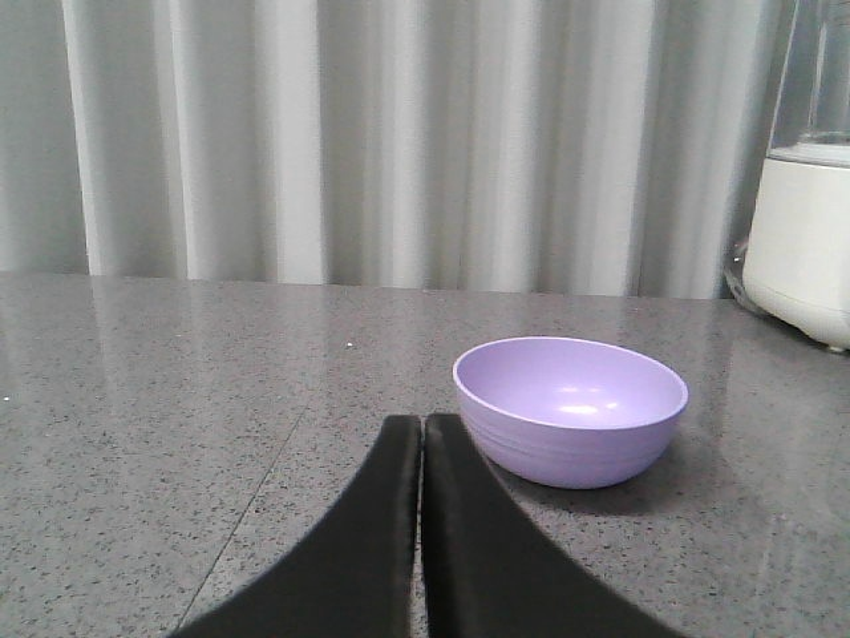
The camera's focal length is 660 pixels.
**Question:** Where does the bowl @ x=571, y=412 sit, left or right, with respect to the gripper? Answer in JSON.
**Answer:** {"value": "right"}

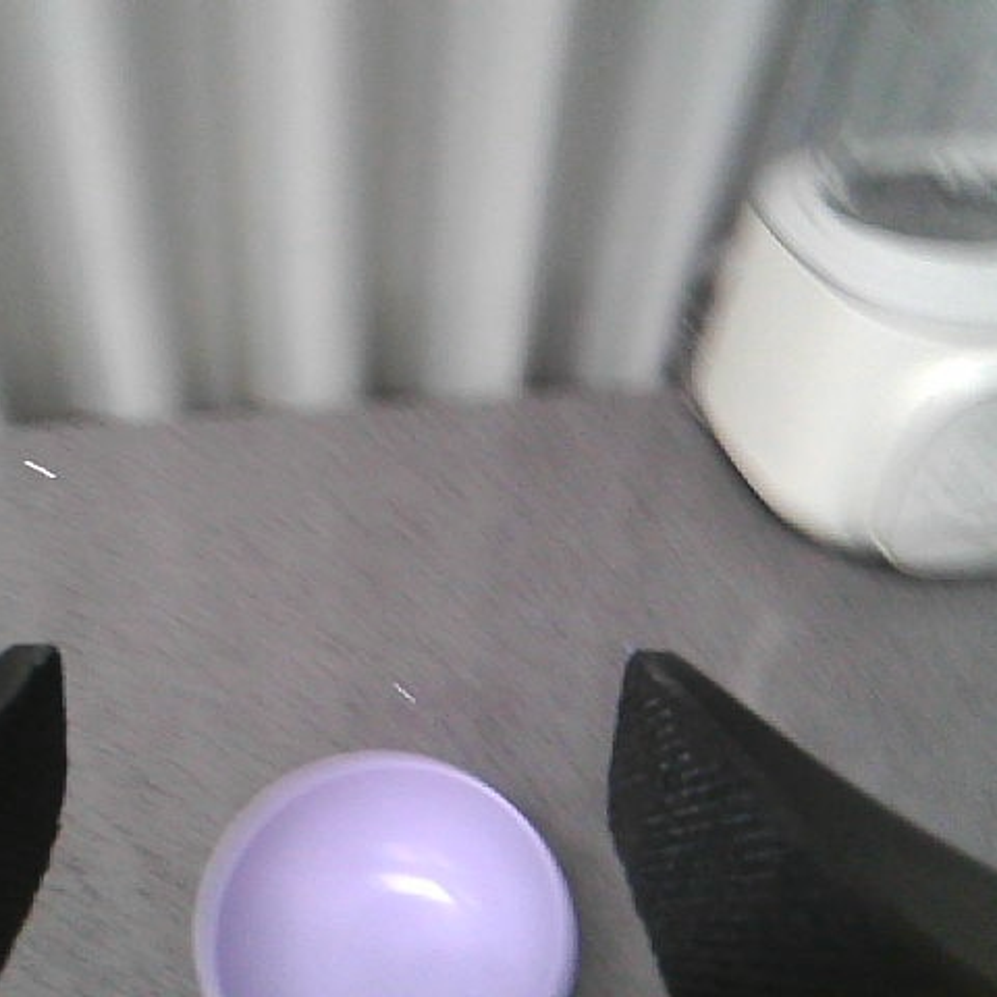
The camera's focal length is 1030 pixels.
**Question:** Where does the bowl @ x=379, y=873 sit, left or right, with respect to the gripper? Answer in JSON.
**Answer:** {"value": "right"}

